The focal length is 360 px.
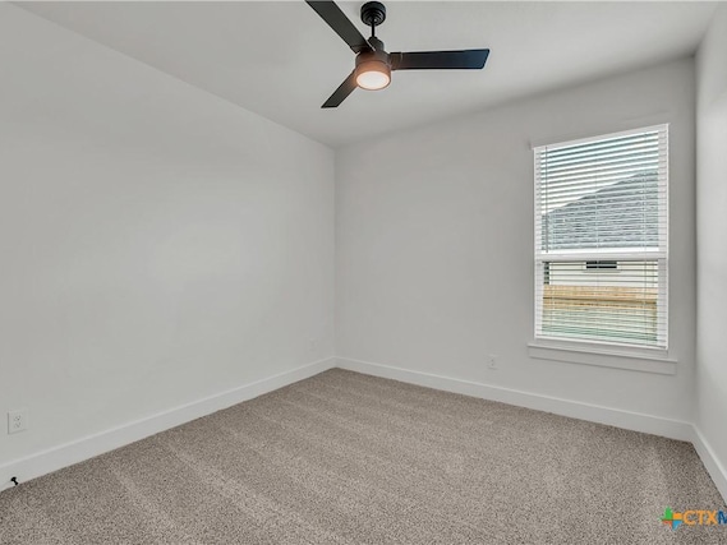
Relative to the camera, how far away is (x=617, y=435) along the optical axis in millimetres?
2513

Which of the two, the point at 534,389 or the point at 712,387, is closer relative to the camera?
the point at 712,387

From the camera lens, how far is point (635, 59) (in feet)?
7.96

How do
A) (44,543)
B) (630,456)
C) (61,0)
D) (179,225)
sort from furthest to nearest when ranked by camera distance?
(179,225)
(630,456)
(61,0)
(44,543)

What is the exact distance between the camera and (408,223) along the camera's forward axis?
146 inches

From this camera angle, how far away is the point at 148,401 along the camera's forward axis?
2.55m

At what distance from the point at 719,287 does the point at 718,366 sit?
1.39 feet

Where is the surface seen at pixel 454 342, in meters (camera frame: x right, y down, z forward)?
(0.85, 0.66, 3.42)

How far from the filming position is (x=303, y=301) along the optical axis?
385 cm

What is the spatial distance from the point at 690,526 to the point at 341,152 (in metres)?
3.98

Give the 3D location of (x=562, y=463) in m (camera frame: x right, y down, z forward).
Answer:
(1.18, 1.14, 2.17)

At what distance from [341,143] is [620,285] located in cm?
297

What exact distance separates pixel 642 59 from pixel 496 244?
5.08ft

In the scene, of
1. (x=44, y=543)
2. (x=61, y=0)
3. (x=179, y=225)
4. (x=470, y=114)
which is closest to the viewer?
(x=44, y=543)

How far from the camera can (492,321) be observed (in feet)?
10.5

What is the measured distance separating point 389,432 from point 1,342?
233 centimetres

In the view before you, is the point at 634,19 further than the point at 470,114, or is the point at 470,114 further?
the point at 470,114

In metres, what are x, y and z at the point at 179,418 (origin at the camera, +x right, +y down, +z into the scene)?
(-1.38, 1.09, 2.71)

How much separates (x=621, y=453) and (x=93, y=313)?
341cm

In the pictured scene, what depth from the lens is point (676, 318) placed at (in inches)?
97.8

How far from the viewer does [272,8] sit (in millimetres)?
1944

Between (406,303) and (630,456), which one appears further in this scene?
(406,303)

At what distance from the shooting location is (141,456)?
7.37ft
